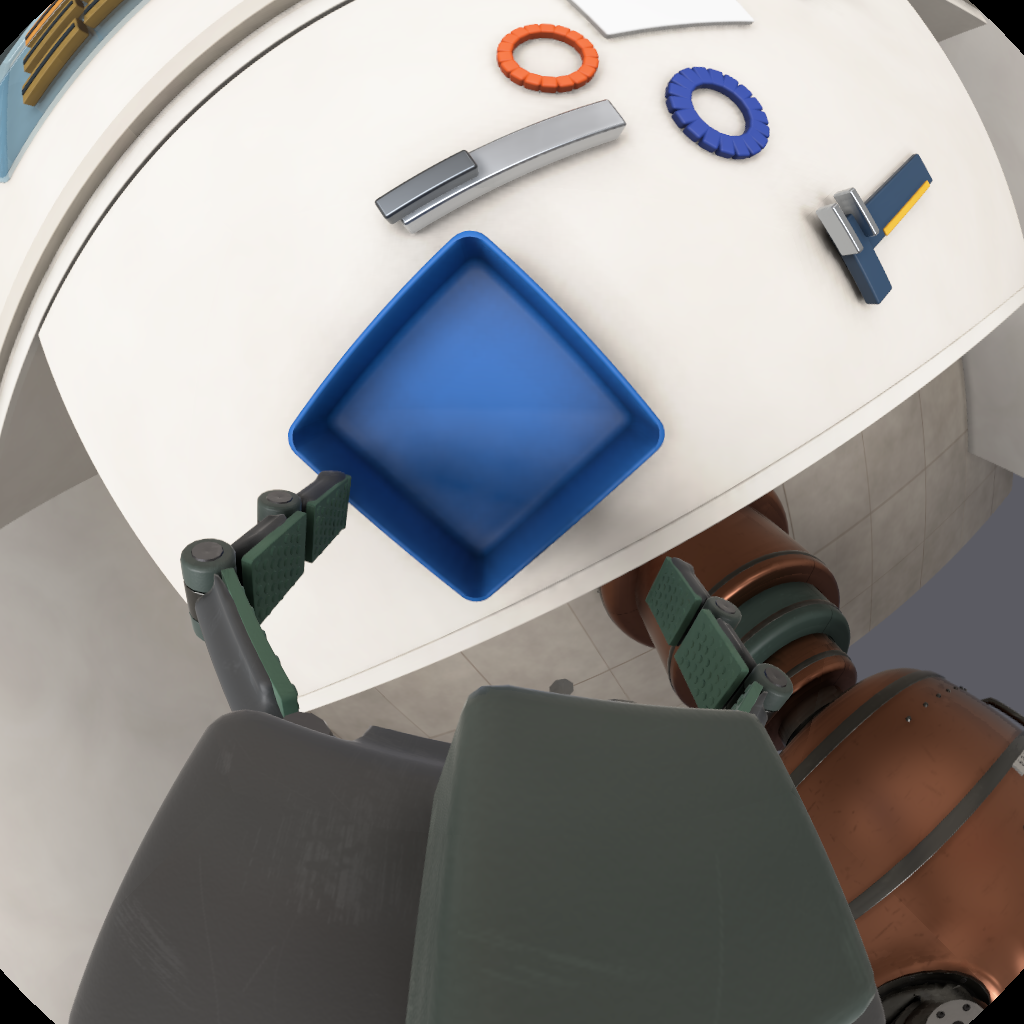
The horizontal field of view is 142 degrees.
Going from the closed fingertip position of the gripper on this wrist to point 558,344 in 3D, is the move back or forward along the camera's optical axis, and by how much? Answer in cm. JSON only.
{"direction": "forward", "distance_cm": 3.2}

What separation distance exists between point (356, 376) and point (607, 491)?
0.14 metres

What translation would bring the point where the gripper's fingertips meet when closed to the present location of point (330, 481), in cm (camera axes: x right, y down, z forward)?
(-6.8, -2.5, -2.5)

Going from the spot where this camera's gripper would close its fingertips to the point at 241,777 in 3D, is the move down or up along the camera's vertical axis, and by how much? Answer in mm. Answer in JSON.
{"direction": "down", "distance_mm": 16}

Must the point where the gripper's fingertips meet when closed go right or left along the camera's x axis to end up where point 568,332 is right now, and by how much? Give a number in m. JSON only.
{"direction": "right", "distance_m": 0.027}

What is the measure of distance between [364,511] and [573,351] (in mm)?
133

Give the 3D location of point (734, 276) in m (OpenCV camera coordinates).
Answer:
(0.130, -0.137, 0.190)

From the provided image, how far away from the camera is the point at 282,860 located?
25mm

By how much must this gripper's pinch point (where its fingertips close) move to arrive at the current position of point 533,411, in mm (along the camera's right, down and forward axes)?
(13, -67, 47)

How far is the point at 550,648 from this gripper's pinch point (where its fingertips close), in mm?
1114

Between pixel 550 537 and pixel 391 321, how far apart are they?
0.415ft

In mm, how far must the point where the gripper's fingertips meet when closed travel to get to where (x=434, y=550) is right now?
59

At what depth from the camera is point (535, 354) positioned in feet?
0.68

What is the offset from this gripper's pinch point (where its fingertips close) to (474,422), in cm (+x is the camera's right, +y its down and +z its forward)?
(-1.9, -6.1, 4.8)

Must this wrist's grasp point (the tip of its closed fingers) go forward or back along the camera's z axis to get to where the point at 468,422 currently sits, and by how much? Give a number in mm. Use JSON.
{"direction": "forward", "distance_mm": 48}

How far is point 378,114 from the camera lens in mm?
147

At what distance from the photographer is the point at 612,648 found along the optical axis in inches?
47.82

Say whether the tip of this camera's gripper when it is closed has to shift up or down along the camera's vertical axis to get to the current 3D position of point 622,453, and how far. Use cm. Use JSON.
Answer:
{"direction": "up", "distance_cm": 4.2}

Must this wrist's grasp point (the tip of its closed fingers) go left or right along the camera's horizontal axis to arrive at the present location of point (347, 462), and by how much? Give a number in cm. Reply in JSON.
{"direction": "left", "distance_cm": 8.5}

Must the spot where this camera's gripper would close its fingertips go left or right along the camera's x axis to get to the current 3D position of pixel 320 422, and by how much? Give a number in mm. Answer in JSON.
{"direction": "left", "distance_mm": 102}
